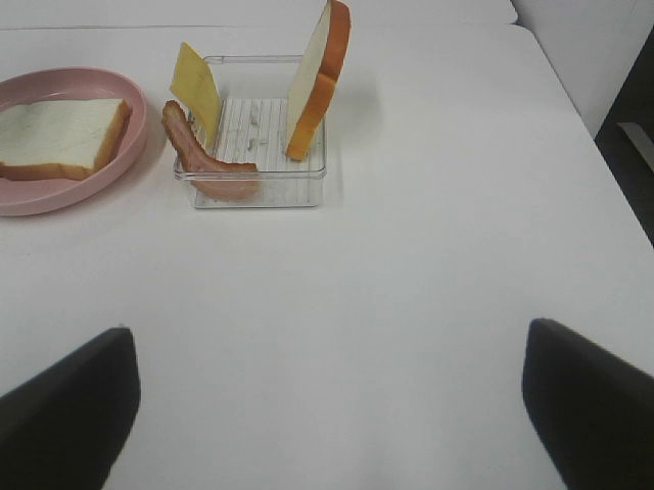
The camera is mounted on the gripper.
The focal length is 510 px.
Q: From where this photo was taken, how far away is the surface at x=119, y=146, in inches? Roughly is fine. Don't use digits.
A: twenty-one inches
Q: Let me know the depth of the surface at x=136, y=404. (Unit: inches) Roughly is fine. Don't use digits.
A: five inches
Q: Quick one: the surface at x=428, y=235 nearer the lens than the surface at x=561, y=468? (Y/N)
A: N
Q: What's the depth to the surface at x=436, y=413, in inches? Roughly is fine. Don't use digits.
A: fourteen inches
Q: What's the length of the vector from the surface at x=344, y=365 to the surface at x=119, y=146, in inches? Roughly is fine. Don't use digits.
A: thirteen inches
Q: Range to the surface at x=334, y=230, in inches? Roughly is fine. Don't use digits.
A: eighteen inches
